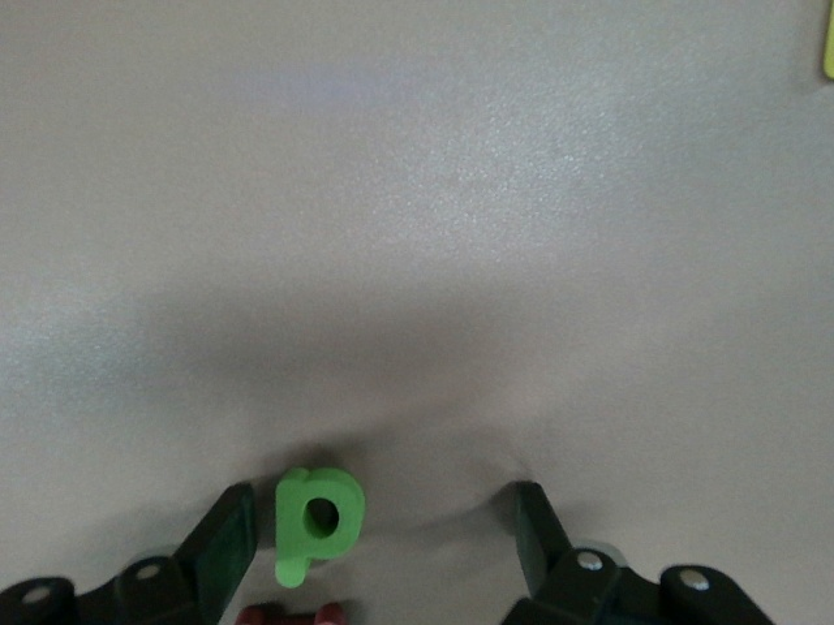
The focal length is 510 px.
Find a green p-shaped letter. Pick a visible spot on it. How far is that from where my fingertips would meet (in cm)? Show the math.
Where the fingertips would meet: at (386, 498), depth ≈ 16.4 cm
Green p-shaped letter: at (305, 539), depth ≈ 14.0 cm
Forward = object depth - fingertip depth = 14.0 - 16.4 = -2.4 cm
Right of the fingertips ≈ -2.1 cm
Down from the fingertips ≈ 0.3 cm
Total distance = √(forward² + right² + down²) = √((-2.4)² + (-2.1)² + 0.3²) = 3.2 cm
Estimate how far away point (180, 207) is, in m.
0.137
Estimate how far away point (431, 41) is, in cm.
13.4
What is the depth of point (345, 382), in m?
0.143
